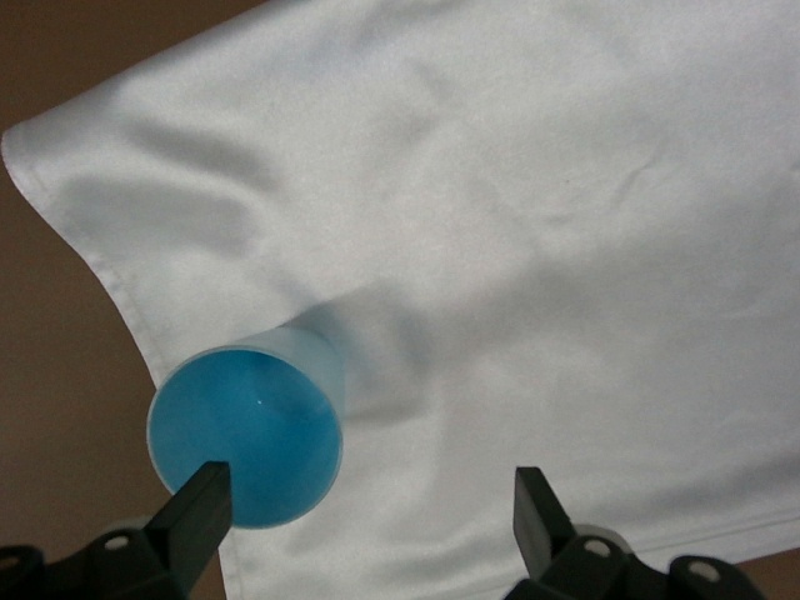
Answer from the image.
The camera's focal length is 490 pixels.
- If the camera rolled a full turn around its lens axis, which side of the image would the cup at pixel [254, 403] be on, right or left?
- Left
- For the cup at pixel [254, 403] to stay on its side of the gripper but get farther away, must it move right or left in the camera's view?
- Left
